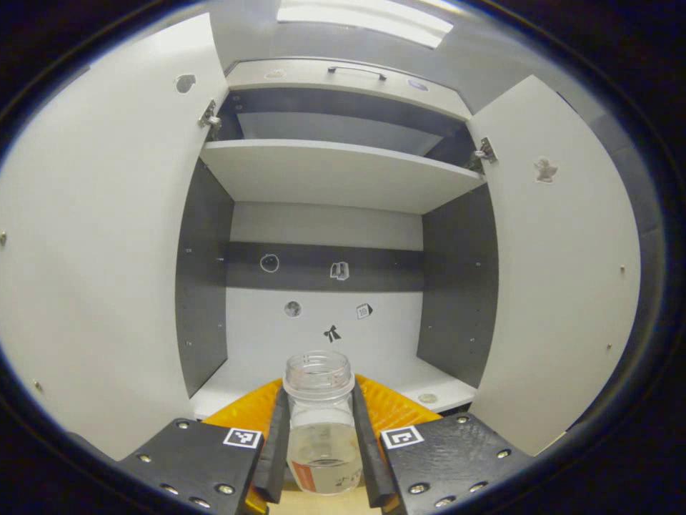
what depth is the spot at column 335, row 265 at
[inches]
21.1
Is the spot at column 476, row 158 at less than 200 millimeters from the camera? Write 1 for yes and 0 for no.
0
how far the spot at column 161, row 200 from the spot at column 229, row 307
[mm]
358
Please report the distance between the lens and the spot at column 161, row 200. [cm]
18.6
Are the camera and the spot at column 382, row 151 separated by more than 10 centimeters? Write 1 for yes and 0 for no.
1
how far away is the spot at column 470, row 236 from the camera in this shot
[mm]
408
